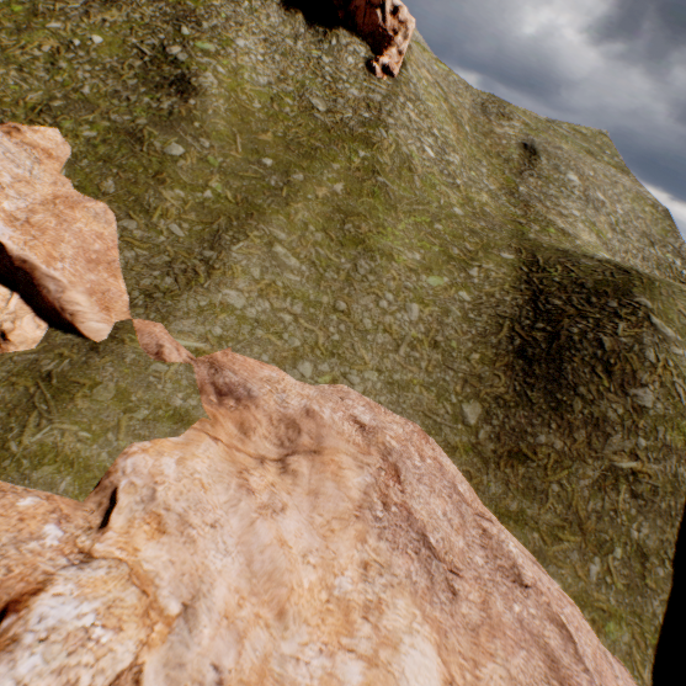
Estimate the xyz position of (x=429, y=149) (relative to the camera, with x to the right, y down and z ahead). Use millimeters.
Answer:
(8945, -20008, 39301)

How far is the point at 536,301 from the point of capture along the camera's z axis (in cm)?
2790

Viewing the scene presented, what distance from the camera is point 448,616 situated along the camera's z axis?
51.4 feet

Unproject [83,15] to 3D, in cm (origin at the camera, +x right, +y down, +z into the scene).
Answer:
(-2216, -2807, 3316)

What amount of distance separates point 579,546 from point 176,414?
2140 centimetres

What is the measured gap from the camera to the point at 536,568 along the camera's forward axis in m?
19.2

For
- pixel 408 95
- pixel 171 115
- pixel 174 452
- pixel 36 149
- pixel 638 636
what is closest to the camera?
pixel 174 452

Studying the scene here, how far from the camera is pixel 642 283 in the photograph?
2722cm

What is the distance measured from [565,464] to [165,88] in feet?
128

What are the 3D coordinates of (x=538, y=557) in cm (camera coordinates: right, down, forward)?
(990, 1074, 2006)

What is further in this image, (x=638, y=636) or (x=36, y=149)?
(x=36, y=149)

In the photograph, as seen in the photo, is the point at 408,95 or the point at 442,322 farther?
the point at 408,95

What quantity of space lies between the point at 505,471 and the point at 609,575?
23.1 ft

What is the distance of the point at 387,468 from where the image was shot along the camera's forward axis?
1888 centimetres

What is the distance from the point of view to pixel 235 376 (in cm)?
1977

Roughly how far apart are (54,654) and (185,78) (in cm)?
3643

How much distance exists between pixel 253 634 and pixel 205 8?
158 ft

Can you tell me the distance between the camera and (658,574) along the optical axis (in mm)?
21224

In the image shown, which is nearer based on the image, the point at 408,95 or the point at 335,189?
the point at 335,189

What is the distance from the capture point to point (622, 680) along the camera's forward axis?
18.4m

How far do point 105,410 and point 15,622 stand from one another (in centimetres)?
762

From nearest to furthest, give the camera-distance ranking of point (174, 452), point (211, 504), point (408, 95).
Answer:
point (211, 504) → point (174, 452) → point (408, 95)

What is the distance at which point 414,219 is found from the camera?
105 ft
